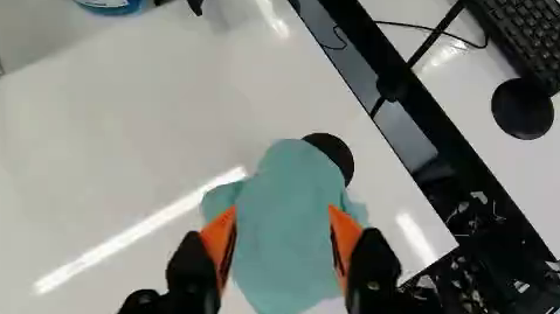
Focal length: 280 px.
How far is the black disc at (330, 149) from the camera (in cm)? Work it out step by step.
Real span ≈ 7.6 cm
Endpoints: (315, 133), (353, 173)
Span in pixels = √((353 − 315)² + (173 − 133)²) = 55 px
Distance from the camera = focal length × real span / span in pixels = 280 × 7.6 / 55 = 38.7 cm
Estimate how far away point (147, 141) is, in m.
0.39
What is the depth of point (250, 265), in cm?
35.0
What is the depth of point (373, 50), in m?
0.43
